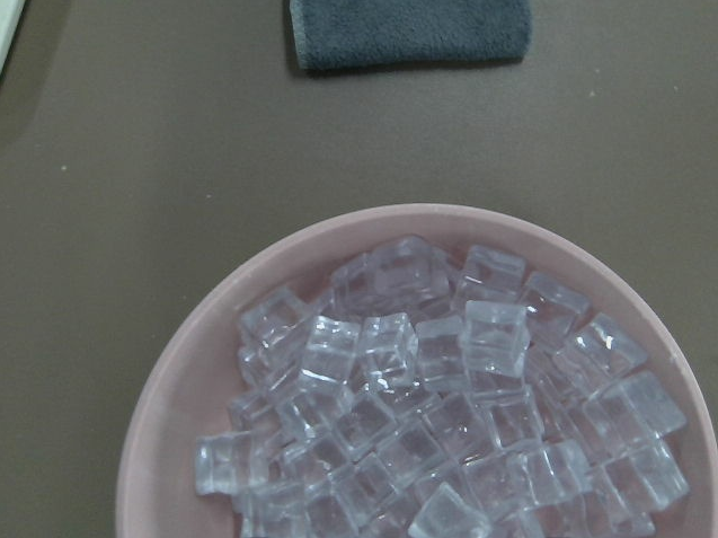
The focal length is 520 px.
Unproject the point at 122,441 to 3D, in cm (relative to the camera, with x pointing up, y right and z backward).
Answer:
(-8.8, -12.1, -26.6)

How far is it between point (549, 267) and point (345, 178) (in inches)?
4.85

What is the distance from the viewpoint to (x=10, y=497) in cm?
26.3

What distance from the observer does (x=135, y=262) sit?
0.269 metres

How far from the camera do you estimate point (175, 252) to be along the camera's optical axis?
270 millimetres

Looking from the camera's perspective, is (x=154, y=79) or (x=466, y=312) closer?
(x=466, y=312)

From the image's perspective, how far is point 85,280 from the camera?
268 millimetres

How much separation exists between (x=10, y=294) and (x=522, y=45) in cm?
29.3

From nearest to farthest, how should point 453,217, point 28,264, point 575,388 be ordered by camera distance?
point 453,217
point 575,388
point 28,264

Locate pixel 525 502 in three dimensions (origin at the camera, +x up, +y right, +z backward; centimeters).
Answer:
(-9.6, 6.8, -21.4)

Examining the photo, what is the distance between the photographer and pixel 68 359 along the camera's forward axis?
10.48 inches

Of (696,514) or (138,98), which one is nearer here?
(696,514)

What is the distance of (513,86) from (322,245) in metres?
0.162

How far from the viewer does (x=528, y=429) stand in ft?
0.714

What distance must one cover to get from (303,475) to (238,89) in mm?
193

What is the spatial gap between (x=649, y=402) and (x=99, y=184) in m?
0.269

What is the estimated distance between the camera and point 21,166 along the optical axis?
0.269 m

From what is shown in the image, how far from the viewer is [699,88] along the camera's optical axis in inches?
11.13

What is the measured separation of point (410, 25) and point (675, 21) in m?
0.149

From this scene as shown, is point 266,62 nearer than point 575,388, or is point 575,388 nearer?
point 575,388

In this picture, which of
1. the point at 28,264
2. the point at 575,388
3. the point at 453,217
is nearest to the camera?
the point at 453,217

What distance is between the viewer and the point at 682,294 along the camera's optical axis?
0.279 meters

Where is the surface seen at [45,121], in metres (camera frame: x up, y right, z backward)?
(0.077, -0.163, -0.270)
